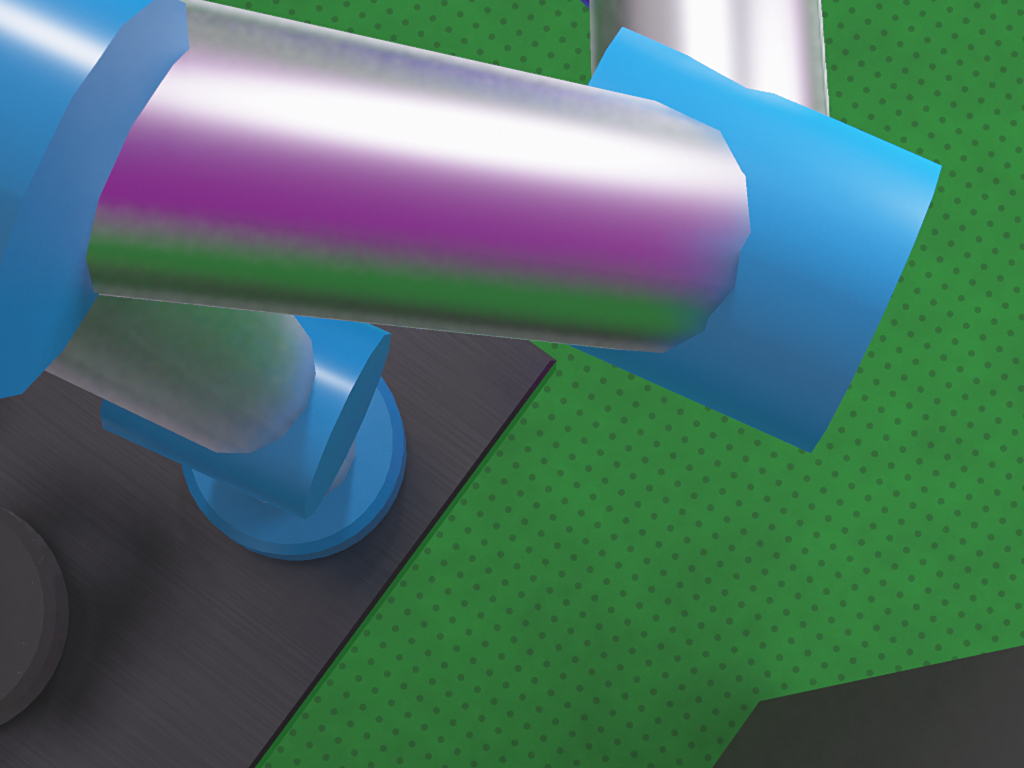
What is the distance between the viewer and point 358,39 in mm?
424

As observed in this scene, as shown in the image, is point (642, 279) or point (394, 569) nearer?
point (642, 279)

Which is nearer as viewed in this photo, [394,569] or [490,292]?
[490,292]

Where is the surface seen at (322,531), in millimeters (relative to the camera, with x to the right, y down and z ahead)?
(-74, 58, 936)

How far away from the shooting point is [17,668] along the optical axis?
92.8 centimetres

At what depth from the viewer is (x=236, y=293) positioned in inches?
15.95

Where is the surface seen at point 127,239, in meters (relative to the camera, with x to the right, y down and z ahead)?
(-0.061, -0.023, 0.378)

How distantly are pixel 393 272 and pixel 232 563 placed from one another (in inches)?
22.27

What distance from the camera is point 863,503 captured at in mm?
1925

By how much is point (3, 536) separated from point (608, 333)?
1.696 feet

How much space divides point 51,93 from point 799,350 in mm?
195

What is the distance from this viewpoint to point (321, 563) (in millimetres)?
969

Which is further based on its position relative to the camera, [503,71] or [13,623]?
[13,623]

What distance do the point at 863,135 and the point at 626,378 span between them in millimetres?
1443

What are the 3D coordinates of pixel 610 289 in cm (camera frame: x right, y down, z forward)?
(1.9, -1.8, 45.7)

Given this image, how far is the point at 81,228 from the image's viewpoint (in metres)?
0.366

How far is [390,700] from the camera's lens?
190.1 centimetres

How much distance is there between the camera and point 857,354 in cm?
47.9

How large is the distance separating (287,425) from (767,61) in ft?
0.929

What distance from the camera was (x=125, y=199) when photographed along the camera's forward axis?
0.371 meters

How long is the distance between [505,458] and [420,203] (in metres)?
1.519
